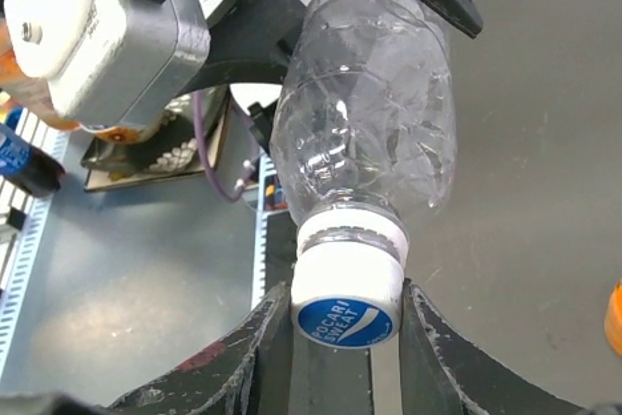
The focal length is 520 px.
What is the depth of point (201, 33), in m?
0.124
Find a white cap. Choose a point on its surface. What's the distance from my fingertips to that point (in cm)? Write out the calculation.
Where the fingertips would meet: pixel (348, 296), depth ≈ 14.9 cm
White cap: pixel (348, 281), depth ≈ 12.7 cm
Ahead = object depth - fingertip depth = 12.7 - 14.9 = -2.2 cm
Right of the fingertips ≈ 0.1 cm
Down from the fingertips ≈ -0.7 cm
Total distance = √(ahead² + right² + down²) = √((-2.2)² + 0.1² + (-0.7)²) = 2.3 cm
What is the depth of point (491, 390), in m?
0.078
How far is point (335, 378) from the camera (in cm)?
50.6
